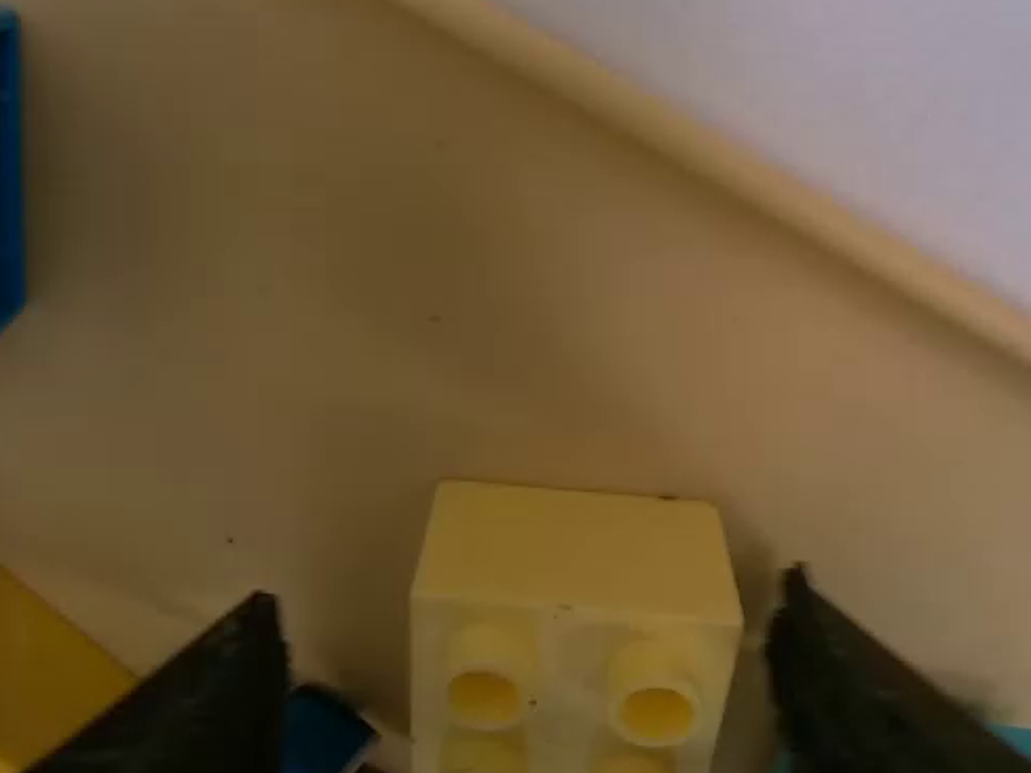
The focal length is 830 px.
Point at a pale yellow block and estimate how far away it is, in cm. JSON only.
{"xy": [579, 636], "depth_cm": 7.8}
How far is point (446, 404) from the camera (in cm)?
9.2
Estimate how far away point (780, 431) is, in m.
0.090
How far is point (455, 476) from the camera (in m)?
0.096
